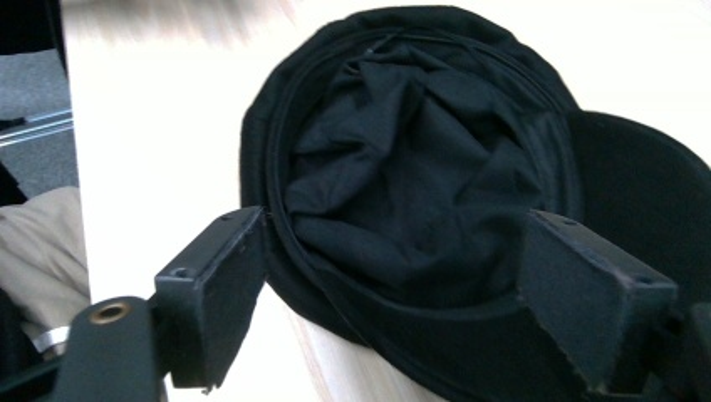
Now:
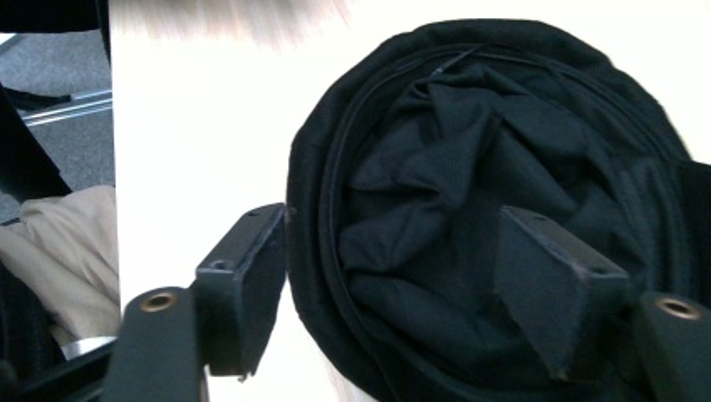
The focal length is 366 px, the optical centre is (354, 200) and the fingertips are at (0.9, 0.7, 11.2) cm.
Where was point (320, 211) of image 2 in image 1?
[267, 170]
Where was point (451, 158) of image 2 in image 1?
[378, 118]
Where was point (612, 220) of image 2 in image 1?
[517, 162]
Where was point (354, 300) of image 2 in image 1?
[299, 239]
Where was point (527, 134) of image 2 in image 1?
[446, 99]
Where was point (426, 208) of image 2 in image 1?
[356, 158]
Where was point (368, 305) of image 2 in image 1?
[309, 241]
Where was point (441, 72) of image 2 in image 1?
[372, 52]
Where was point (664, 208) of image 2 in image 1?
[561, 151]
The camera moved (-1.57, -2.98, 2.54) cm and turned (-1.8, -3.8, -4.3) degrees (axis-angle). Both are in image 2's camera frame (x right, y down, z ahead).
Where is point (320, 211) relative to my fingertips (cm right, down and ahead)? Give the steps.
Match in image 1: (267, 170)
Lens distortion: small
Without the rotation = (267, 170) rotated by (1.8, 3.8, 4.3) degrees = (295, 153)
Parallax in y = 153 - 211 = -58 px
Pixels from centre = 153 - 200 = -47 px
Depth = (focal length * move down - pixels from centre * move ahead) / parallax = (366 * (-2.98) - (-47) * 2.54) / (-58) = (-1090.68 - (-119.38)) / (-58) = -971.3 / (-58) = 16.7 cm
Right of the camera = (x - centre x) * depth / focal length = (320 - 354) * 16.7 / 366 = -1.6 cm
Down from the camera = (y - centre y) * depth / focal length = (211 - 200) * 16.7 / 366 = 0.5 cm
Offset = (right, down, depth) - fingertips = (-1.6, 0.5, 16.7) - (0.9, 0.7, 11.2) = (-2.5, -0.2, 5.5) cm
Would the fingertips close on that exact spot? no
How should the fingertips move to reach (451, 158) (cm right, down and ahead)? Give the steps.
Match in image 1: (378, 118)
Lens distortion: small
Without the rotation = (378, 118) rotated by (1.8, 3.8, 4.3) degrees = (409, 108)
Parallax in y = 108 - 158 = -50 px
Pixels from centre = 108 - 200 = -92 px
Depth = (focal length * move down - pixels from centre * move ahead) / parallax = (366 * (-2.98) - (-92) * 2.54) / (-50) = (-1090.68 - (-233.68)) / (-50) = -857 / (-50) = 17.1 cm
Right of the camera = (x - centre x) * depth / focal length = (451 - 354) * 17.1 / 366 = 4.5 cm
Down from the camera = (y - centre y) * depth / focal length = (158 - 200) * 17.1 / 366 = -2.0 cm
Offset = (right, down, depth) - fingertips = (4.5, -2.0, 17.1) - (0.9, 0.7, 11.2) = (3.6, -2.7, 5.9) cm
Would the fingertips close on that exact spot? no
